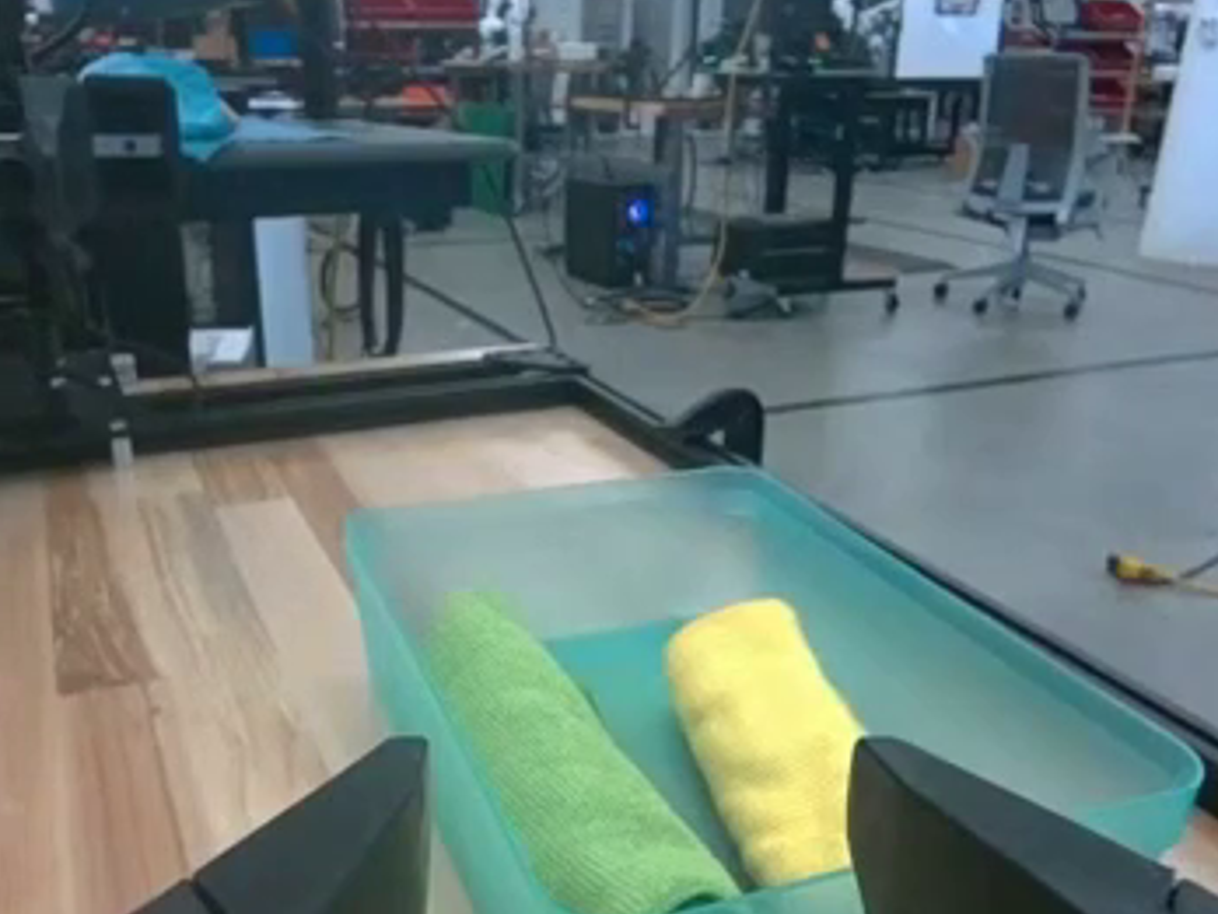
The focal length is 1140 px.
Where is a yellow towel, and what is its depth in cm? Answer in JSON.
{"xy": [775, 733], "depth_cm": 36.7}
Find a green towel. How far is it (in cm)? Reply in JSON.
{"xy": [624, 863], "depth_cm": 28.3}
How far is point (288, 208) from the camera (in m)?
1.11
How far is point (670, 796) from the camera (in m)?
0.40
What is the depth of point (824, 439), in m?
3.54
